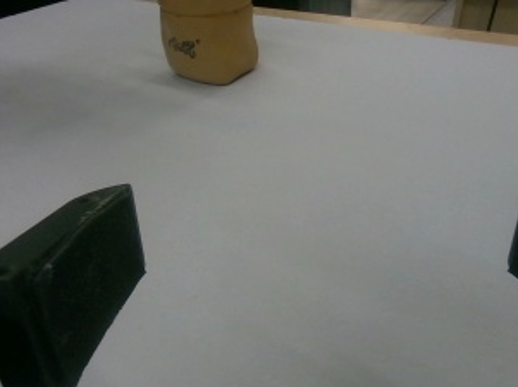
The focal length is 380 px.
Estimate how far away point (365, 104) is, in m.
0.283
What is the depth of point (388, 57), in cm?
34.9
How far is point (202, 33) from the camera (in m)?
0.299
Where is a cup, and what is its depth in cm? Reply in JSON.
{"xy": [209, 43], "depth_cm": 30.4}
